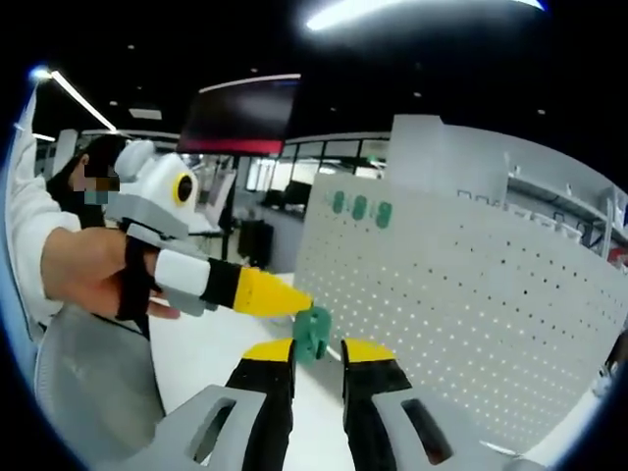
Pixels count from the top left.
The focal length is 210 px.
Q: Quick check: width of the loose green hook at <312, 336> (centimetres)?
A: About 2.3 cm
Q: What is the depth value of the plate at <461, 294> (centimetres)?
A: About 23.5 cm
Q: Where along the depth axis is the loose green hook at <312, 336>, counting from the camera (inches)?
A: About 4.6 in
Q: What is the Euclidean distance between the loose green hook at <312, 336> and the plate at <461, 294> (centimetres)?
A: About 23.7 cm
